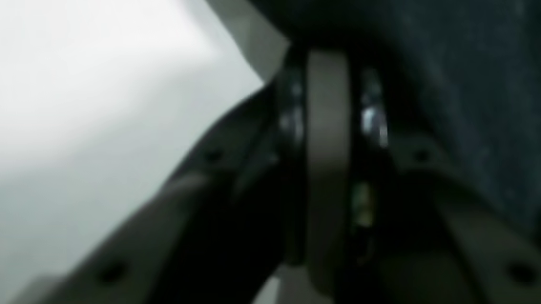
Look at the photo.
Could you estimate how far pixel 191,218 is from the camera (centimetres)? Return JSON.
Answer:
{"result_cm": 7.6}
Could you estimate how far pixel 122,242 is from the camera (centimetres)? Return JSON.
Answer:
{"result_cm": 7.2}
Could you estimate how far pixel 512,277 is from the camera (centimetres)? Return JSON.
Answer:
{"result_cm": 6.2}
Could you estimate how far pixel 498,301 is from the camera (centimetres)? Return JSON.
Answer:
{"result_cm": 5.8}
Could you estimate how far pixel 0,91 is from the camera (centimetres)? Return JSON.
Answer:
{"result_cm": 11.9}
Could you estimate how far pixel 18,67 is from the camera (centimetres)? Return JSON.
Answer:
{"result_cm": 11.9}
